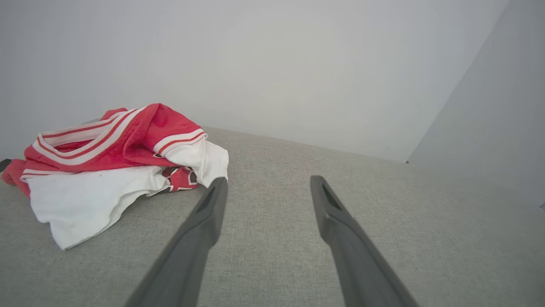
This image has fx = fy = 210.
Input: how far away is the garment seen at x=115, y=162 from the camera in this shot
(Unit: mm) No need to be exact. Write numbers in words.
Output: two hundred forty-one millimetres
Input: For this image, is the surface at x=131, y=155 less than 300 millimetres away from the camera? Reply YES or NO.
Output: YES
Input: The surface at x=182, y=276 — depth (mm)? No need to be exact. Write numbers in words.
Output: sixty millimetres
Input: How far does the camera sit from the surface at x=188, y=91 (mm)? No need to be exact. Write numbers in words.
Output: five hundred sixty-three millimetres
